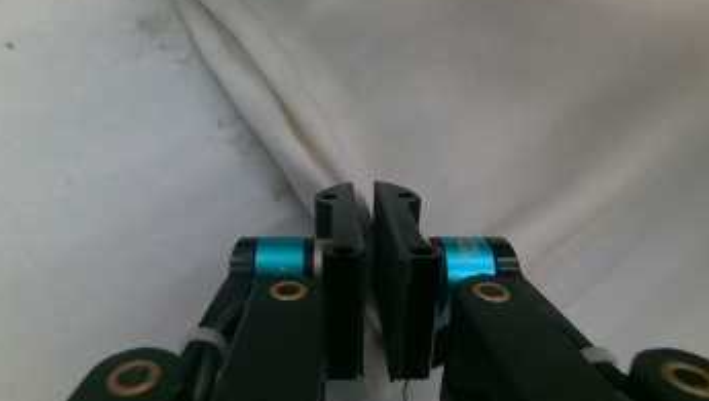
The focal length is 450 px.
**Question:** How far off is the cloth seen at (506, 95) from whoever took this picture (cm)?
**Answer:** The camera is 14.1 cm from the cloth seen at (506, 95).

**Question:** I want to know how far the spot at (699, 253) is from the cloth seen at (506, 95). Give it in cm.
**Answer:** That's roughly 7.5 cm.

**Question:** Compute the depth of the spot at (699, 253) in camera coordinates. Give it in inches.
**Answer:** 5.5 in.

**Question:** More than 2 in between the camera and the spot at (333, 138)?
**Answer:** Yes

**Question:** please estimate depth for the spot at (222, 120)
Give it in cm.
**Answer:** The spot at (222, 120) sits about 12.7 cm away.

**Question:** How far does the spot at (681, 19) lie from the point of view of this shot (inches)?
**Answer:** Somewhere near 7.0 in.

